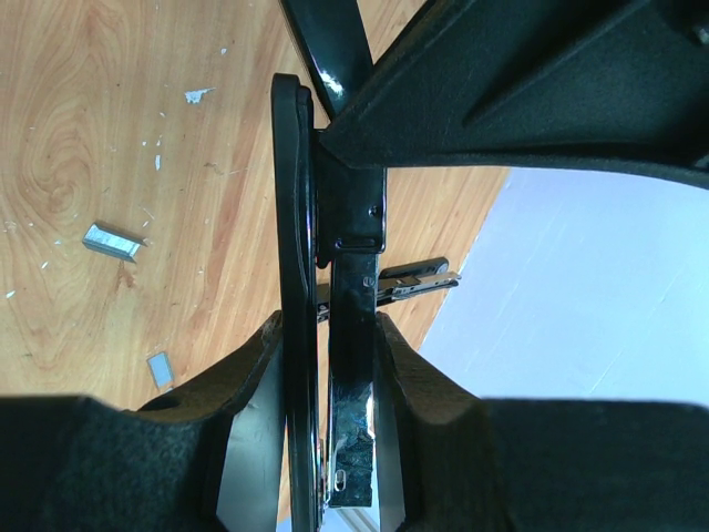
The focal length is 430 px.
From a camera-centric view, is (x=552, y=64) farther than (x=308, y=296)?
No

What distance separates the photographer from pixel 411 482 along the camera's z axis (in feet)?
0.197

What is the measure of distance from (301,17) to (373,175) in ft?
0.147

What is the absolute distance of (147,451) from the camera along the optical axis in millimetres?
45

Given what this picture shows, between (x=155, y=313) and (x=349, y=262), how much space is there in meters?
0.214

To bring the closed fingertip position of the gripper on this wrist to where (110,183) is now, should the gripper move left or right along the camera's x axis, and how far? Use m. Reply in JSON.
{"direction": "left", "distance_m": 0.121}

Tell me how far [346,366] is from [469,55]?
91mm

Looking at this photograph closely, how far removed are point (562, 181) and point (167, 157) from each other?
0.494 metres

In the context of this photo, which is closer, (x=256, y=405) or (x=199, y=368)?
(x=256, y=405)

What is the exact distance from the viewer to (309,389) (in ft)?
0.408

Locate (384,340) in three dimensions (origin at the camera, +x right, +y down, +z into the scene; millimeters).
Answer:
(9, 20, 111)

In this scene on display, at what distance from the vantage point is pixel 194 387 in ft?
0.269

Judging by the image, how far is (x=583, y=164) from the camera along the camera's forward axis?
3.96 inches

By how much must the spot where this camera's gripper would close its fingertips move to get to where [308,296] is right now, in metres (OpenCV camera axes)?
(-0.005, -0.010, -0.029)

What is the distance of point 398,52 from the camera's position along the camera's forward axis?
9.5cm

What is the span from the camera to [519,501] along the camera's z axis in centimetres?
3.0

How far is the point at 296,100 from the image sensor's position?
0.110 metres

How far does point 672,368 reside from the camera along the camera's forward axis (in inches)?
19.39

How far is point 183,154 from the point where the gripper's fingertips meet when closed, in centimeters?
15.6

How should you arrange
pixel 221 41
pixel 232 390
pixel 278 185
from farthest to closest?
pixel 221 41
pixel 278 185
pixel 232 390

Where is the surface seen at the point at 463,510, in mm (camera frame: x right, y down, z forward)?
(11, 25, 43)

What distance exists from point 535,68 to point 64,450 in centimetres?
10.2

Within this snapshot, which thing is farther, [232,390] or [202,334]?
[202,334]

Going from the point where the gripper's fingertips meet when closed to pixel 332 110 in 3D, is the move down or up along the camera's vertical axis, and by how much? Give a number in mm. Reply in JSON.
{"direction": "up", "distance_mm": 61}

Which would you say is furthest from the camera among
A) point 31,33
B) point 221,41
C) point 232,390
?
point 221,41

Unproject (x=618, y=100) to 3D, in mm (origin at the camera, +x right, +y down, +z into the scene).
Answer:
(59, -36, 94)

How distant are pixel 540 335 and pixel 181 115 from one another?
0.534 metres
